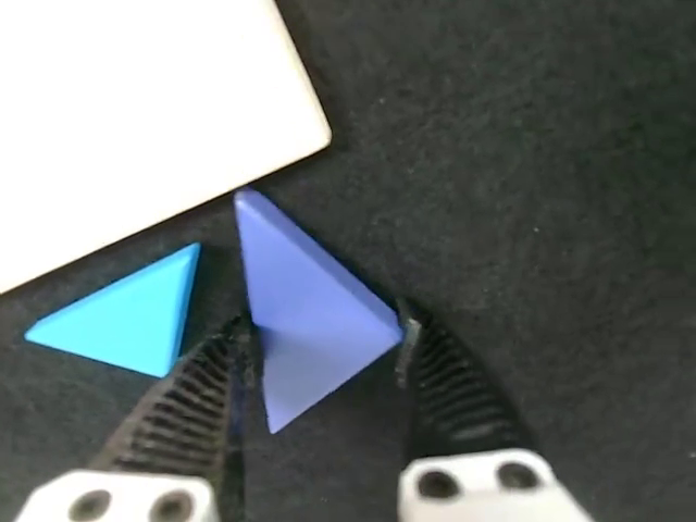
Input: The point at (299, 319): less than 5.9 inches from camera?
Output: yes
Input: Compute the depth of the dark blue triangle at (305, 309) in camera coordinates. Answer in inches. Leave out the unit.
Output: 4.4
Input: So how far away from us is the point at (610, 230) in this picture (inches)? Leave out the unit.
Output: 4.2
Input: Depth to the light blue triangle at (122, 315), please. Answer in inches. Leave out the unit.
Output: 4.4
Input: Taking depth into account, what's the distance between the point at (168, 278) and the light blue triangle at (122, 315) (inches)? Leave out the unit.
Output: 0.6
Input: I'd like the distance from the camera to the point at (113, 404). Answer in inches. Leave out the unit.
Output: 5.3
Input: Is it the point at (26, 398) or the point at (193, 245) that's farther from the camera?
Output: point at (26, 398)
